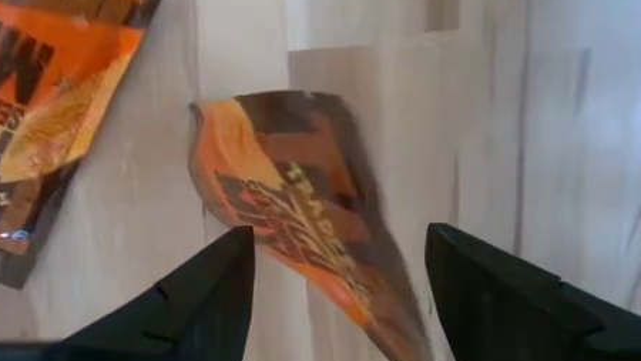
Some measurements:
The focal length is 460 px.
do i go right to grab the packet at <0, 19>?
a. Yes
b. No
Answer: b
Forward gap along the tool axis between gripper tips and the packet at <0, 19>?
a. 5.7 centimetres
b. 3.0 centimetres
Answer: a
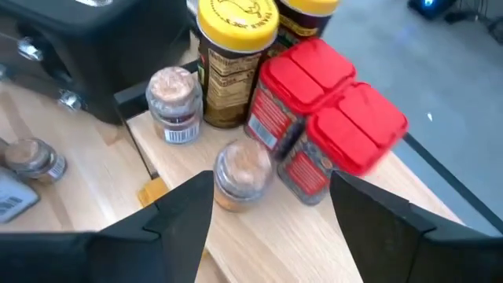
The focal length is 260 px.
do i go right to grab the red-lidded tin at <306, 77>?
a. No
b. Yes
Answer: b
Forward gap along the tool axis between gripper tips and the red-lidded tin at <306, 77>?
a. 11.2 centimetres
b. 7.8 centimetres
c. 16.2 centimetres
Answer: b
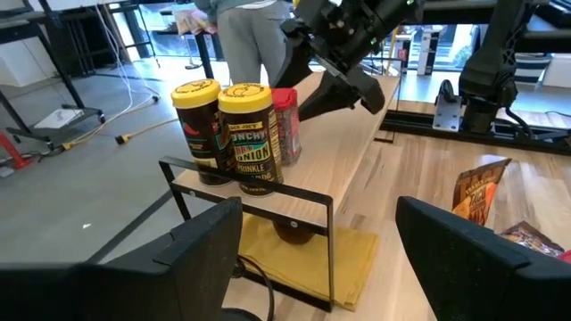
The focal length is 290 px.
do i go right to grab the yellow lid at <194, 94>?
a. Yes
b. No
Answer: b
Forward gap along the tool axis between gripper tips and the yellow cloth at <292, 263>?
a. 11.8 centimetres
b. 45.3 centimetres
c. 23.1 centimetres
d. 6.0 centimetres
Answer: c
